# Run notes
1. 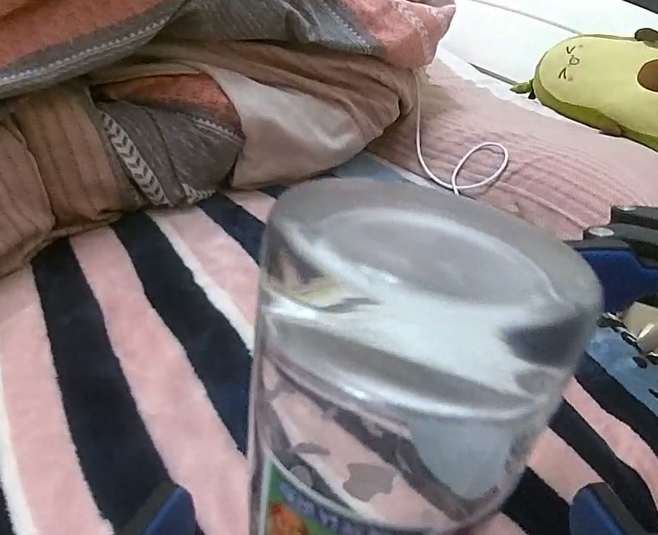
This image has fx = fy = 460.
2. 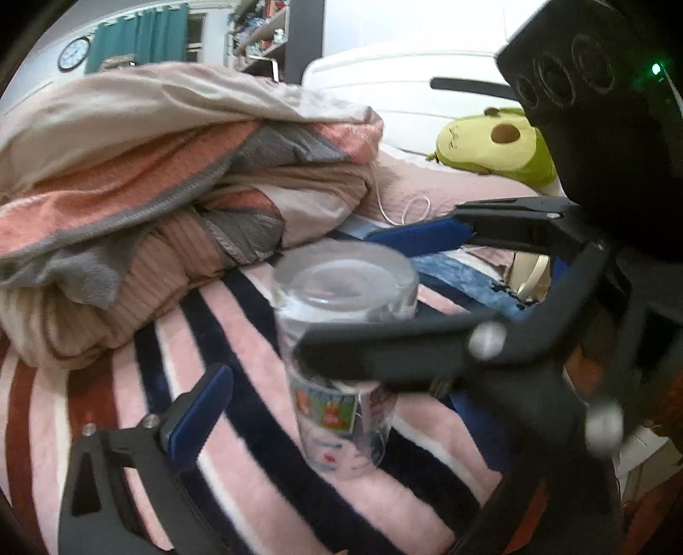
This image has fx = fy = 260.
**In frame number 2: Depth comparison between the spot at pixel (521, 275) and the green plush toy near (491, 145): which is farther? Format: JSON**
{"value": "green plush toy near (491, 145)"}

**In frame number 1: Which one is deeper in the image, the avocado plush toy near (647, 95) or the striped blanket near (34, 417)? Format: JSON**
{"value": "avocado plush toy"}

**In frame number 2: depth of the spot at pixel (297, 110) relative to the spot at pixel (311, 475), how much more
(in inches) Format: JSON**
{"value_in": 7.9}

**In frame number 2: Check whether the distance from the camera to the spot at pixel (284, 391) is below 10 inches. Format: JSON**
{"value": true}

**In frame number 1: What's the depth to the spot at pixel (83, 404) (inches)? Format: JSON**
{"value_in": 7.3}

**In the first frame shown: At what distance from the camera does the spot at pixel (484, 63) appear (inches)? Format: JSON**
{"value_in": 35.6}

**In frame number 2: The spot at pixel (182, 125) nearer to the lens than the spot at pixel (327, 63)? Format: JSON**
{"value": true}

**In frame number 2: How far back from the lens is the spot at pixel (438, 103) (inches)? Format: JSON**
{"value_in": 28.3}

